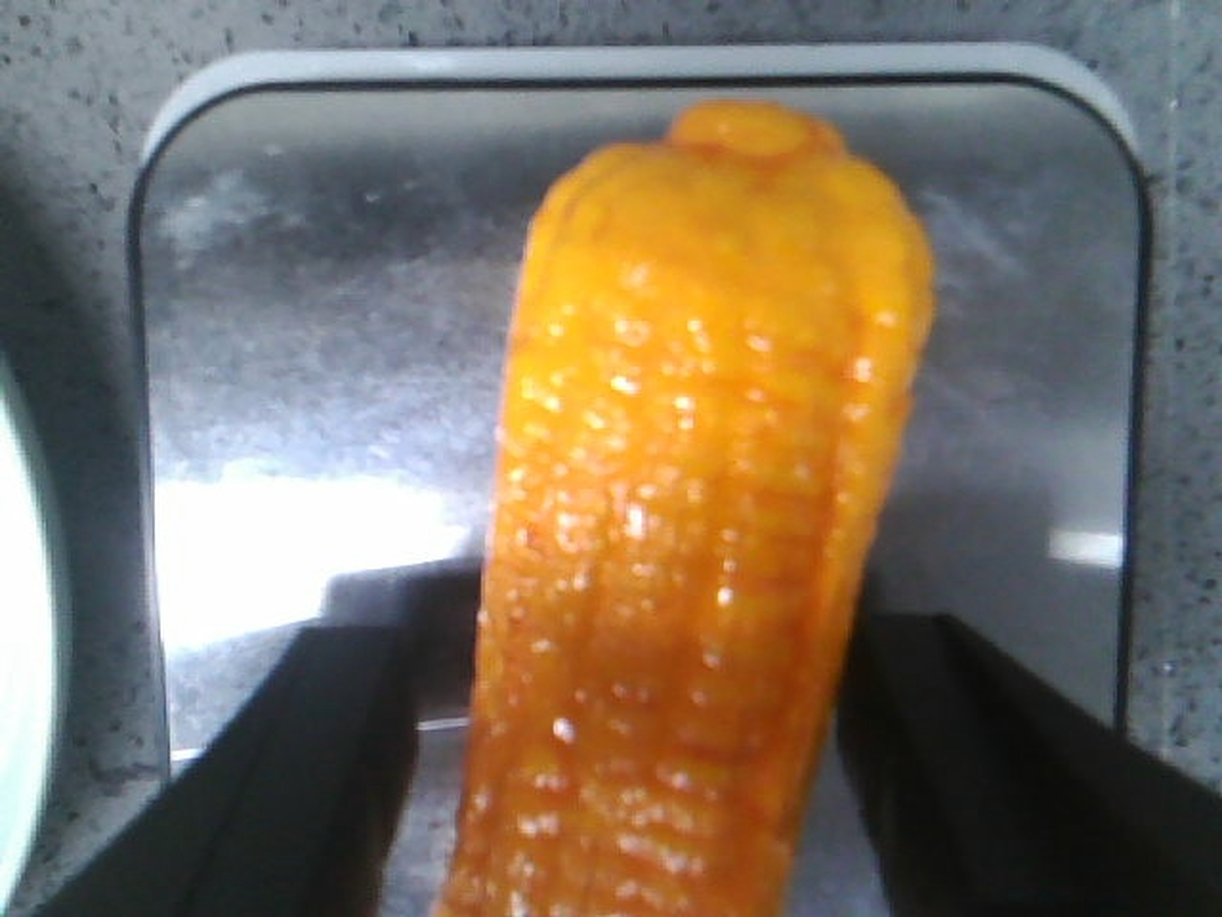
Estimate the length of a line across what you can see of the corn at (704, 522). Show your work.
Actual size ≈ 3.9 cm
Endpoints: (497, 495), (868, 545)
Size in the image = √((868 - 497)² + (545 - 495)²) = 374 px
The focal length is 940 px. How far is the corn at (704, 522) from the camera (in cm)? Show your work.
Depth = focal length × actual size / size in the image = 940 × 3.9 / 374 = 9.8 cm
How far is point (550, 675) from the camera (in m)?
0.10
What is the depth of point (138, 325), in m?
0.13
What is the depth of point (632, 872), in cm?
9.9
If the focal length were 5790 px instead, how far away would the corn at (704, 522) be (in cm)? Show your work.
Depth = focal length × actual size / size in the image = 5790 × 3.9 / 374 = 60.4 cm
